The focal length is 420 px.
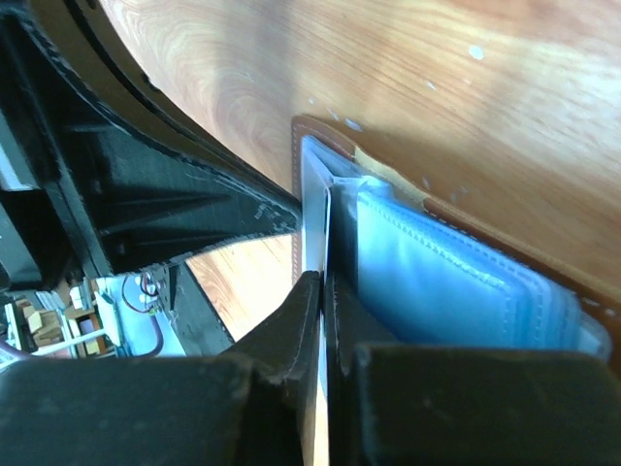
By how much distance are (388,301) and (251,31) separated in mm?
145

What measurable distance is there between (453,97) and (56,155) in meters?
0.119

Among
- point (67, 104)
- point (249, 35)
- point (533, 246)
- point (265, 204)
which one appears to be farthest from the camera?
point (249, 35)

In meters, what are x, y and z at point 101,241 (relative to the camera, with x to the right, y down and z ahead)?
(-0.076, 0.003, 0.152)

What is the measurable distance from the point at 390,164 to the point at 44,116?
0.106 metres

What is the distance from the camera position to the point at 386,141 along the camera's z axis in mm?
140

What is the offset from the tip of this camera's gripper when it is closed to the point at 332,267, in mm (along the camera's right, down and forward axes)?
(10, -5, 0)

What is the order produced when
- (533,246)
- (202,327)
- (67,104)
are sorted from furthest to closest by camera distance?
(202,327) → (67,104) → (533,246)

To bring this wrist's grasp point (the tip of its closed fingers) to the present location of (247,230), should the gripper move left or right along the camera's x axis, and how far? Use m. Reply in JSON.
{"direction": "left", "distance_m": 0.025}

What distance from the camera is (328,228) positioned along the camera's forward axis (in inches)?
5.88

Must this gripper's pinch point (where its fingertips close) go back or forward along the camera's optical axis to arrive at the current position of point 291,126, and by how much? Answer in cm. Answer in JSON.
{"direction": "forward", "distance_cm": 3.6}

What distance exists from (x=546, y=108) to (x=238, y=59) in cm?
15.8

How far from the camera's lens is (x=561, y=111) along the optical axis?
93 mm

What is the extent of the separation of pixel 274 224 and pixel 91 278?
2.90 inches

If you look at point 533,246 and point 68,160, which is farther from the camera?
point 68,160

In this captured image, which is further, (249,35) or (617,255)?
(249,35)

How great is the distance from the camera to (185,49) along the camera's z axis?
26.1 centimetres

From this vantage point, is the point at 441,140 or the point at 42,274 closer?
the point at 441,140

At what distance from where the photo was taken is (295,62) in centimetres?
17.1

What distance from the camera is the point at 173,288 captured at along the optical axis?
40.6 cm

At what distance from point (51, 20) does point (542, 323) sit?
0.469 feet

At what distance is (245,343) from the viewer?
0.083 metres

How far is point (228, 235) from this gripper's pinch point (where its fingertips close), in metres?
0.047

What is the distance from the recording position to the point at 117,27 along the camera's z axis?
372mm

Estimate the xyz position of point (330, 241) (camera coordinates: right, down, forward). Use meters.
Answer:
(0.007, 0.003, 0.150)

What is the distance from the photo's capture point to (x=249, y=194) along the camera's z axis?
0.544 ft

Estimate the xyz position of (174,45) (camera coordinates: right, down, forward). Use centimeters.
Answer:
(-9.0, -12.4, 27.6)
